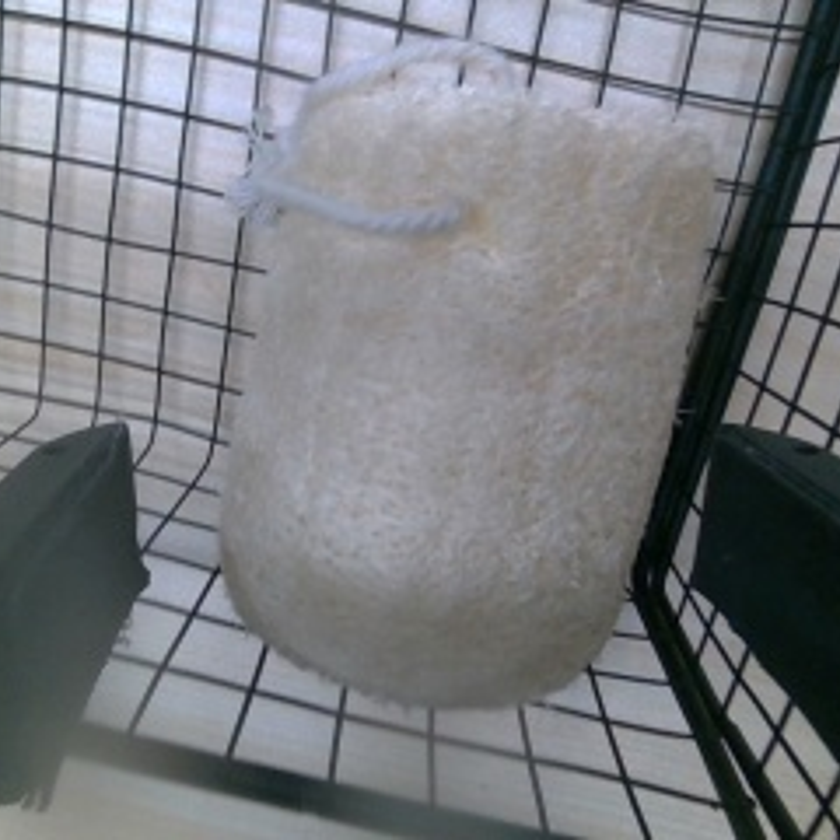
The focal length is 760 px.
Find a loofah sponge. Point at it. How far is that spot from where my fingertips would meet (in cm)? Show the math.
Where the fingertips would meet: at (409, 463), depth ~ 11.2 cm
Loofah sponge: at (449, 432), depth ~ 9.1 cm
Ahead = object depth - fingertip depth = 9.1 - 11.2 = -2.1 cm
Right of the fingertips ~ 0.3 cm
Down from the fingertips ~ -0.5 cm
Straight-line distance = sqrt(ahead**2 + right**2 + down**2) = sqrt((-2.1)**2 + 0.3**2 + (-0.5)**2) = 2.2 cm
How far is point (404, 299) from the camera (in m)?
0.090
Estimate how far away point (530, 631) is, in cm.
9.8
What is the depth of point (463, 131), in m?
0.087
